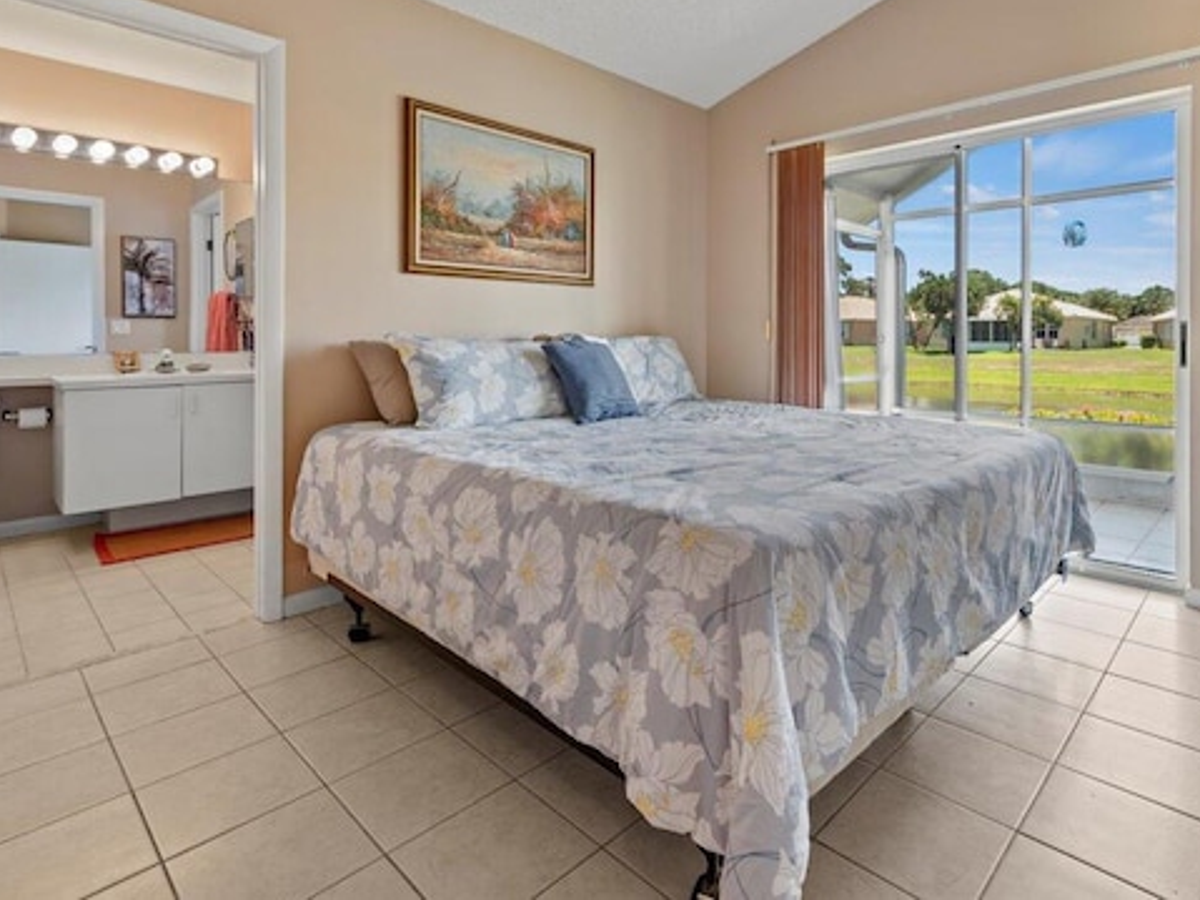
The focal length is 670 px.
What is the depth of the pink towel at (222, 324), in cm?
422.3
